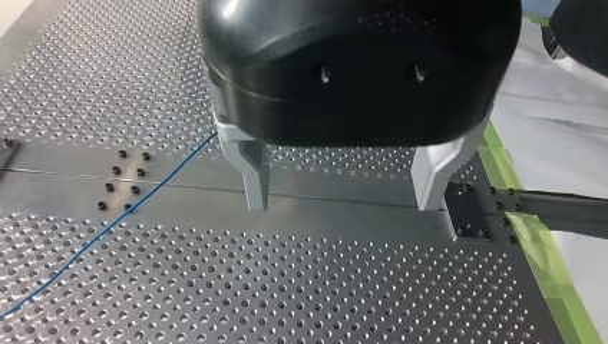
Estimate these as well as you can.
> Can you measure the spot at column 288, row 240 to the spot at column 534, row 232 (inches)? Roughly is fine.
Around 13 inches.
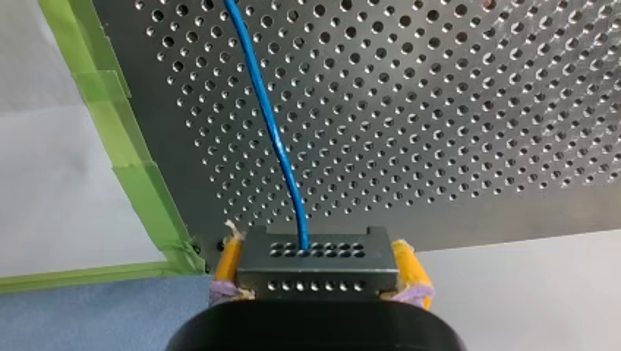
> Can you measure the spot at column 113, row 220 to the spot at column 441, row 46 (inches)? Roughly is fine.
Around 14 inches.
